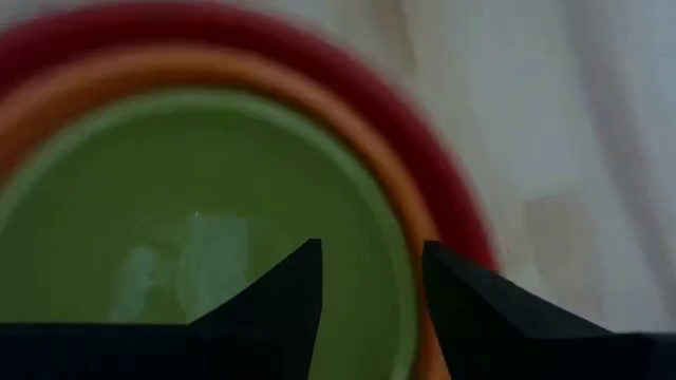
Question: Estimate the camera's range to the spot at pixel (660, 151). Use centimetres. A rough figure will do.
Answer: 24 centimetres or so.

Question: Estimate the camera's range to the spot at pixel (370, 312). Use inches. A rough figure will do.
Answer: Maybe 6 inches.

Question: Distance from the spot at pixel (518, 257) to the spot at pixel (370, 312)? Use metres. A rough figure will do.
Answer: Around 0.14 metres.

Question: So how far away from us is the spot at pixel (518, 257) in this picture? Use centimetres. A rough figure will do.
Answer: About 23 centimetres from the camera.

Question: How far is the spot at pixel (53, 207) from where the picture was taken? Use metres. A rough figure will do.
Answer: 0.15 metres or so.

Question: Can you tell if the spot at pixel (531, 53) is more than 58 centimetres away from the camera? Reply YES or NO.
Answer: NO.

